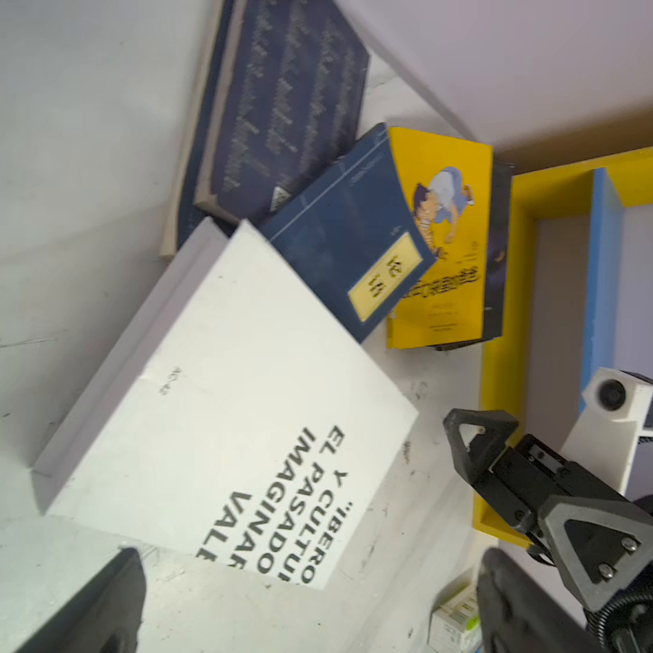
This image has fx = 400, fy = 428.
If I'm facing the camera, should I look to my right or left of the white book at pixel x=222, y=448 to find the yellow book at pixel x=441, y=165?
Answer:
Left
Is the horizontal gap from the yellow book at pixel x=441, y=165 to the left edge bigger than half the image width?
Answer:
Yes
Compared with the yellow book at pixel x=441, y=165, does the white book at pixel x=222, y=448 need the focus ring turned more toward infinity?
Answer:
No
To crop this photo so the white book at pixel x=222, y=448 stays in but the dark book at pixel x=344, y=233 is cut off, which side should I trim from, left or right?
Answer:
Right
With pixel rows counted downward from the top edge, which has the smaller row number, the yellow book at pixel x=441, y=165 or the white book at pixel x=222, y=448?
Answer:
The yellow book
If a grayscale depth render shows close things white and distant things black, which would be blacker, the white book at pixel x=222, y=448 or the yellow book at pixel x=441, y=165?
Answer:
The yellow book
